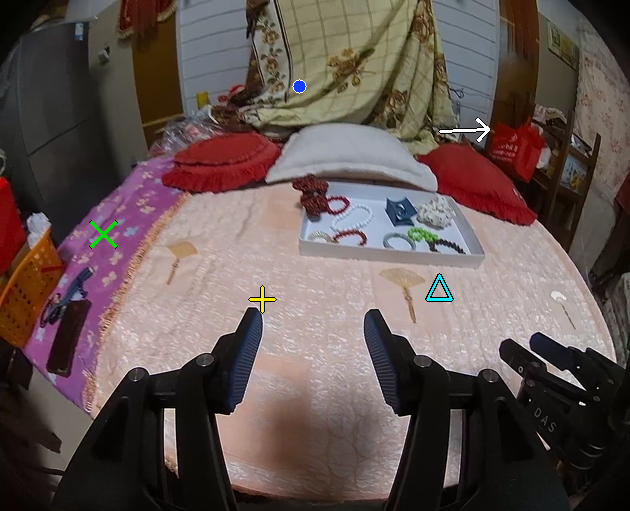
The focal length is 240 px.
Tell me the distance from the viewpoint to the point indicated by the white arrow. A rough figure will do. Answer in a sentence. I'd estimate 100 cm.
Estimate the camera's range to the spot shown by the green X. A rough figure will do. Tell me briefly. Depth: 47 cm.
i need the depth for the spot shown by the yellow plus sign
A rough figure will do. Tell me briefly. About 34 cm.
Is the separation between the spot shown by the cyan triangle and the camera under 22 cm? no
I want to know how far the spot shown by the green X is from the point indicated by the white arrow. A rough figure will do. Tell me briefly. approx 182 cm
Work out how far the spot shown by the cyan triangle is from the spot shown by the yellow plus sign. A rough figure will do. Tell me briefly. Roughly 27 cm.
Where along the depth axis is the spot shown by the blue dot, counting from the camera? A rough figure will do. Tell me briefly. Maybe 89 cm.
